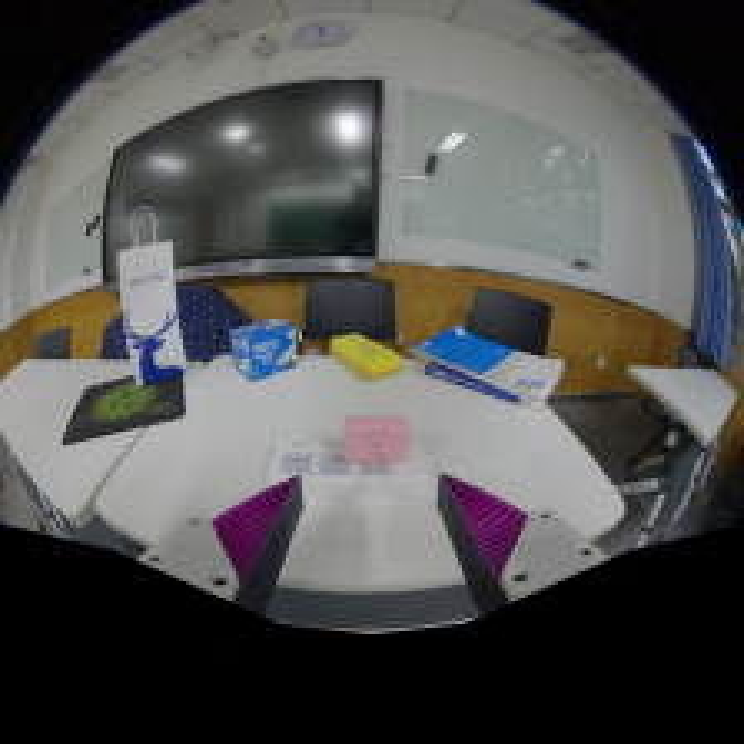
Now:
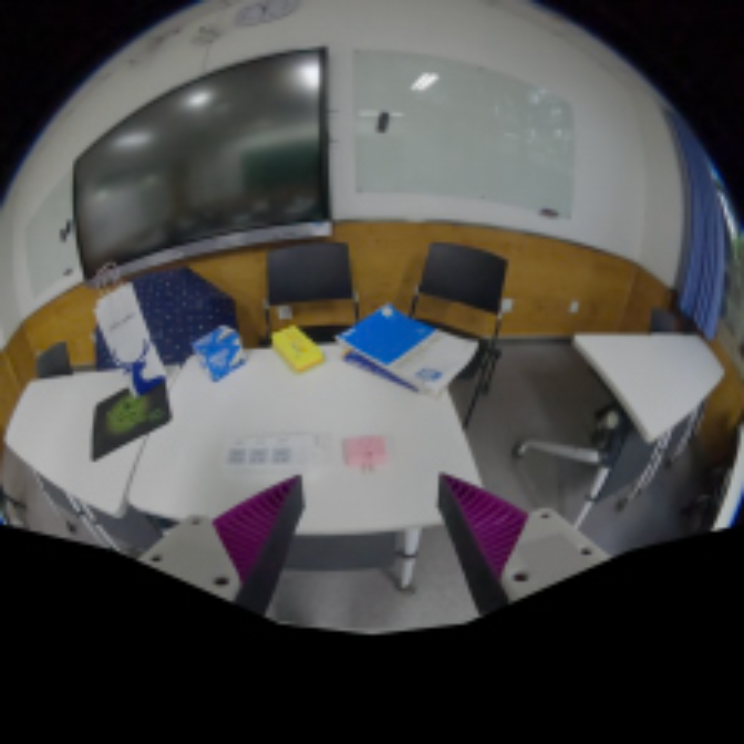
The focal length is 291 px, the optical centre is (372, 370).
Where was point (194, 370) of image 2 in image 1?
[223, 368]
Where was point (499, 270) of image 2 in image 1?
[545, 315]
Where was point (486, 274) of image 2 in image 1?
[532, 319]
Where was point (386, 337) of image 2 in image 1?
[469, 352]
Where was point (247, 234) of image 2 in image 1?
[286, 260]
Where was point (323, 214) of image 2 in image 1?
[370, 249]
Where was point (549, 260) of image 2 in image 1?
[580, 314]
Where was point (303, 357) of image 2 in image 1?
[379, 361]
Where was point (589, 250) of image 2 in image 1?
[615, 302]
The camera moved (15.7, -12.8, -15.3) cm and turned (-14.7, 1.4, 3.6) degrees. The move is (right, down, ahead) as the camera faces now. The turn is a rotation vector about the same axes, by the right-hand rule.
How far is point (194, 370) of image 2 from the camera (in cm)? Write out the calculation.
Match in image 1: (223, 368)
Lens distortion: too large to triangulate
Estimated depth ≈ 70.6 cm
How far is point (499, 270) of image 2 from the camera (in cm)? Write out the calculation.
Match in image 1: (545, 315)
Lens distortion: too large to triangulate
Estimated depth ≈ 129.0 cm
